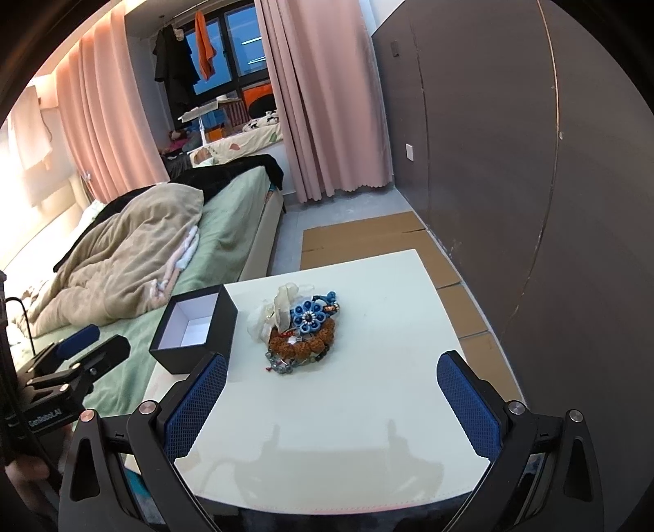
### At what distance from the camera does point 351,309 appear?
About 34.5 centimetres

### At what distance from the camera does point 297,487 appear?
About 17.9 centimetres

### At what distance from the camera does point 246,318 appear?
About 37.4 centimetres

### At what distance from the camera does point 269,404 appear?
About 25.7 centimetres

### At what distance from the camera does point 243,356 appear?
About 31.6 centimetres

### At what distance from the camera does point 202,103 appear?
About 192.0 centimetres

